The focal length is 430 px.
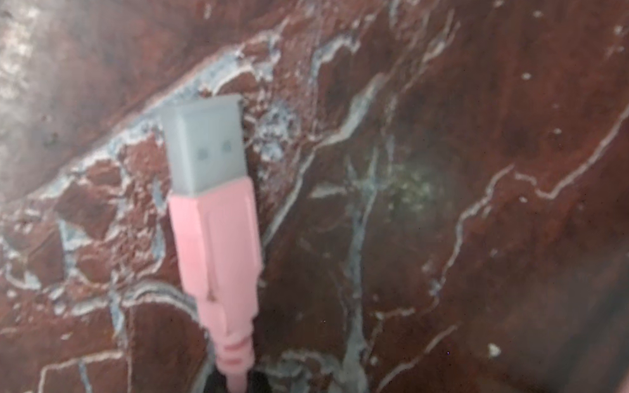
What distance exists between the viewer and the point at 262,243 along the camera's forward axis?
0.093 metres

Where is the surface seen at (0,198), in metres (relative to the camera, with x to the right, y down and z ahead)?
(-0.061, 0.001, 0.074)

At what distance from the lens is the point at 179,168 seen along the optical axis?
7.9 cm

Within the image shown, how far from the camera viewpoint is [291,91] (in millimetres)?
86

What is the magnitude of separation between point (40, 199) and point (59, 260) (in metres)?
0.013

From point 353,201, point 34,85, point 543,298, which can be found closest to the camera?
point 34,85

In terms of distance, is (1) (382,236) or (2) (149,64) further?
(1) (382,236)

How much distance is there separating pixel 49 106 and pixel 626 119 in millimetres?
125

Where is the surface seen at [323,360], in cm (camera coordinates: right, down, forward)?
(0.1, 3.5, 10.6)

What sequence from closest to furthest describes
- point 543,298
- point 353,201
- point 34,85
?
point 34,85
point 353,201
point 543,298

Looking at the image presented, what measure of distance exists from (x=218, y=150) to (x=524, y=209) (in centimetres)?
7.3

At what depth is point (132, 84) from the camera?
7.6 centimetres

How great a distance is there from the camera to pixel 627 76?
4.24 inches

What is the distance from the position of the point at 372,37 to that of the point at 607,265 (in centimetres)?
8.1

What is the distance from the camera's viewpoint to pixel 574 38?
101 millimetres

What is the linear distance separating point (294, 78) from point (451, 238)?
0.167ft

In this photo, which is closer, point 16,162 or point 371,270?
point 16,162

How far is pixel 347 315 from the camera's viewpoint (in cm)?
10.5

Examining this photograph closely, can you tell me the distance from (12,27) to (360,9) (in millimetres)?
66

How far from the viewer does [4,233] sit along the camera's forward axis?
0.250ft

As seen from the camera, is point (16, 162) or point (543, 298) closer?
point (16, 162)

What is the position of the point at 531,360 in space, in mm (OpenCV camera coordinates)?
(52, 37, 124)

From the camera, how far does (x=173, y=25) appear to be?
7.5 cm
